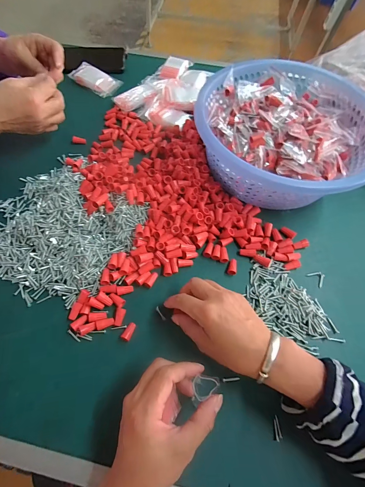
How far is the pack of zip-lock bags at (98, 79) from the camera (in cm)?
54.1
